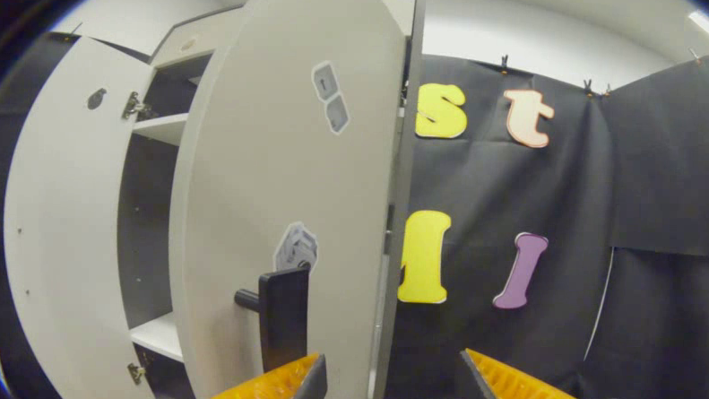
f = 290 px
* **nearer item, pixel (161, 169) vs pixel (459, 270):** pixel (161, 169)
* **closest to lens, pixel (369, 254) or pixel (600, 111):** pixel (369, 254)
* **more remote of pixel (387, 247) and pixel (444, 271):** pixel (444, 271)
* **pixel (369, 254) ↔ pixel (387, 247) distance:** 4 cm
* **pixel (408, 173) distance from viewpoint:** 34 cm
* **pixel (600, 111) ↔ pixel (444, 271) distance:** 95 cm
